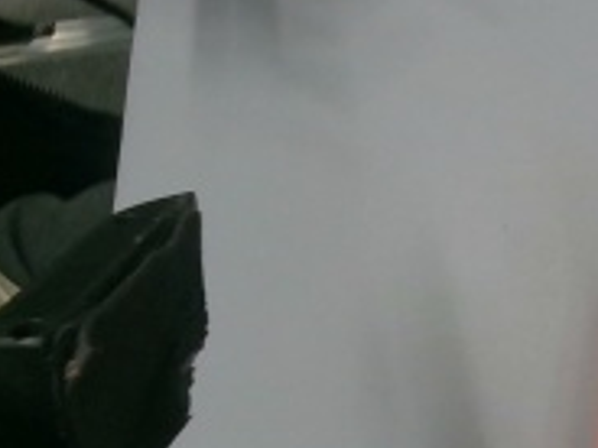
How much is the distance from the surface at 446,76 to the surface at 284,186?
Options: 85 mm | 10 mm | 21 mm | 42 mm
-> 85 mm
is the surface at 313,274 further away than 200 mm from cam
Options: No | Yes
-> Yes
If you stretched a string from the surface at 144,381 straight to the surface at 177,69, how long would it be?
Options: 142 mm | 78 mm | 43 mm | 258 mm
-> 258 mm
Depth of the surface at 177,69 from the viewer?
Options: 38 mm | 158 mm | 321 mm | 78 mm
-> 321 mm
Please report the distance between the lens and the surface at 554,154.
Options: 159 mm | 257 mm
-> 257 mm
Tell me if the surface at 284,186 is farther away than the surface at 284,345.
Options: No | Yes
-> Yes
